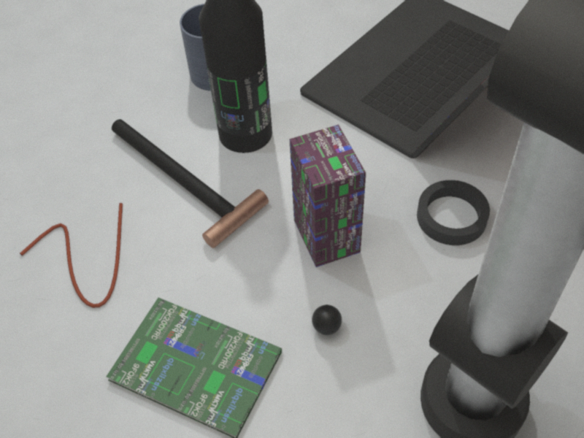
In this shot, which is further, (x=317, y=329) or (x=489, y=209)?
(x=489, y=209)

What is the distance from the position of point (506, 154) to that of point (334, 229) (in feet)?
1.13

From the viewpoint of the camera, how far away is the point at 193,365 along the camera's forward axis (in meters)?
0.94

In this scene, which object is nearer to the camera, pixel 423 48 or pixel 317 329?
pixel 317 329

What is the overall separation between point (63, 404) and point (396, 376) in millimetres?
421

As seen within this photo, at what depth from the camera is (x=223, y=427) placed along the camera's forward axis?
34.90 inches

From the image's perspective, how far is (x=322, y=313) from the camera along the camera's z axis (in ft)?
3.10

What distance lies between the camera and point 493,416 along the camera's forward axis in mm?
856

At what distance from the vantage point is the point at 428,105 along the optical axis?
119.8cm

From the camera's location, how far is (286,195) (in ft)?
3.65

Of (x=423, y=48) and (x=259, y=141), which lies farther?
(x=423, y=48)

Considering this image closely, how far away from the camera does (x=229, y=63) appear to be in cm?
101.8

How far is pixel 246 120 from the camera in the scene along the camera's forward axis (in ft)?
3.64

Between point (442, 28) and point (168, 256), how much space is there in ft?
2.12

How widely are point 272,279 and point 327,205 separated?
15.8 cm

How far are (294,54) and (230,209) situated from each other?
0.38 m

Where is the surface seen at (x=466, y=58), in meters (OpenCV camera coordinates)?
(0.301, -0.277, 1.262)

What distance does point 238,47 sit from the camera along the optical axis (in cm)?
99.7

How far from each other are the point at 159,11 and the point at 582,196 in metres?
1.06

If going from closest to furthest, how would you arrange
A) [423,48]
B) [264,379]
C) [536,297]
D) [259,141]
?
[536,297], [264,379], [259,141], [423,48]

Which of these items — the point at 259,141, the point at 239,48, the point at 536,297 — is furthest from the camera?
the point at 259,141

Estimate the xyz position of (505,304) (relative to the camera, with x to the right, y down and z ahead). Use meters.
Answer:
(0.190, 0.076, 0.651)

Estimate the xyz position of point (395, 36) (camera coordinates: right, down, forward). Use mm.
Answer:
(184, -324, 1303)
